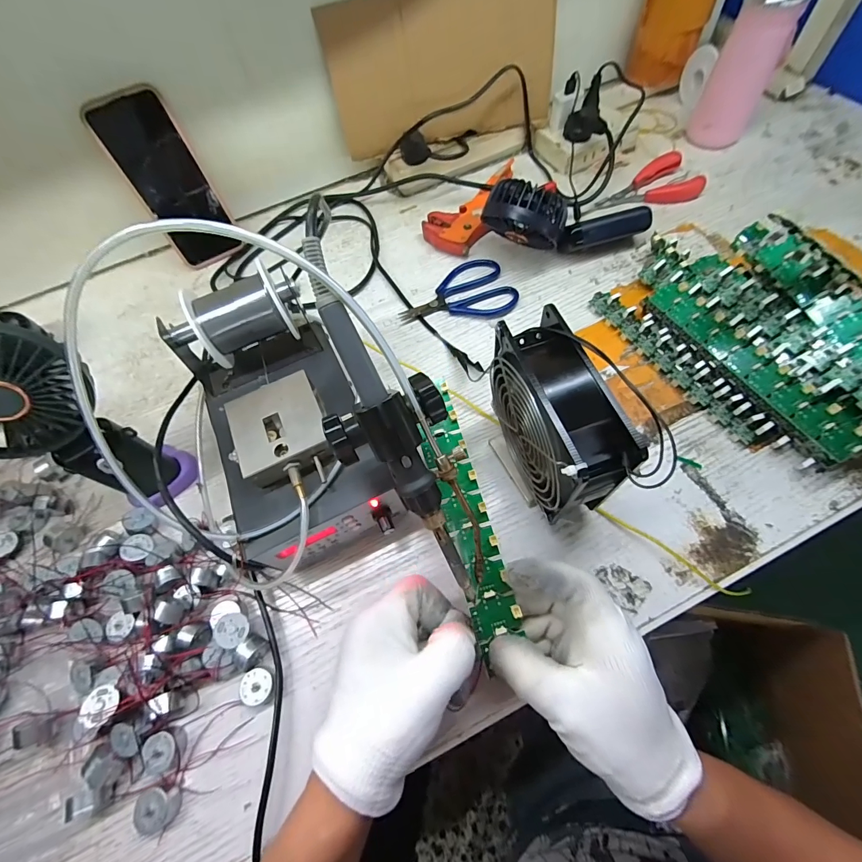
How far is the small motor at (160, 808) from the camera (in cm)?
25.6
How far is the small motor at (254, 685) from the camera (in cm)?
28.1
